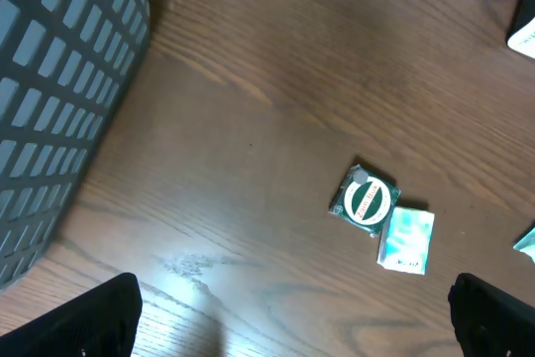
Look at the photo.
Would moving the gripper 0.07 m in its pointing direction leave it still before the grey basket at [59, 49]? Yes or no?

Yes

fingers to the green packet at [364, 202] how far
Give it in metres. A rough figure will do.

0.29

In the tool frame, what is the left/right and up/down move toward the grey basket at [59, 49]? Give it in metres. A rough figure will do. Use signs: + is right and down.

-0.16, -0.06

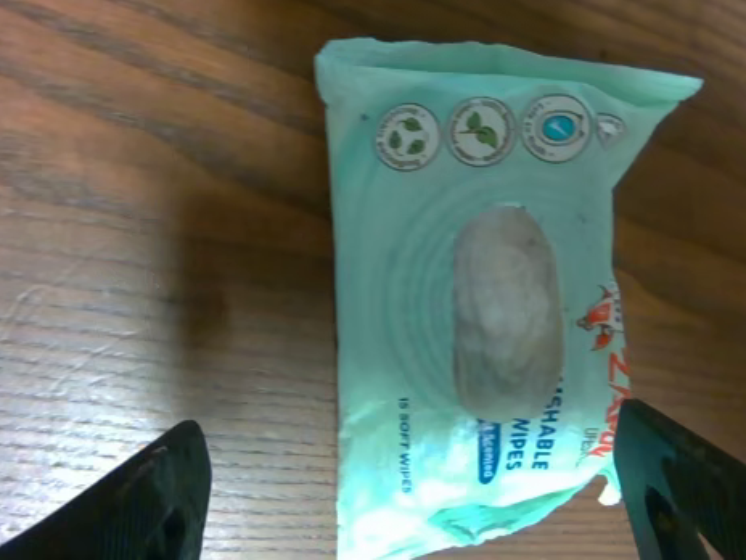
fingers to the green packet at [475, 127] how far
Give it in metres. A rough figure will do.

0.07

